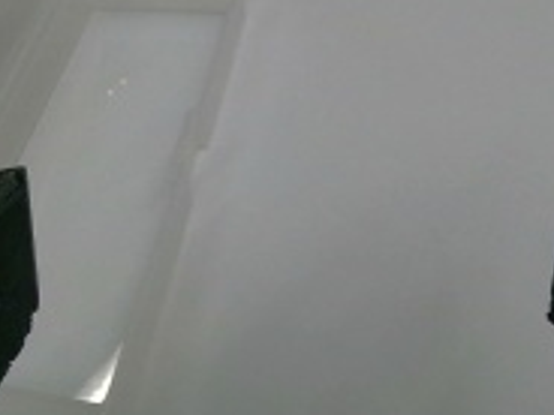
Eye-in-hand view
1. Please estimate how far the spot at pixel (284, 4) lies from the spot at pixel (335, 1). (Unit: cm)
2.1 centimeters.
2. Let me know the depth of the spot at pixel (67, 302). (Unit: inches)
7.9 inches.
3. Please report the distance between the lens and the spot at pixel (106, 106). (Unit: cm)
24.6 centimeters.
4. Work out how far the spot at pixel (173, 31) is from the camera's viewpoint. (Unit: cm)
26.7 centimeters.
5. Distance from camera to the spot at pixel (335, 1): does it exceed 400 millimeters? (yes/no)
No.
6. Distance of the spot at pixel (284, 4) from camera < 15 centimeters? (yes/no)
No.
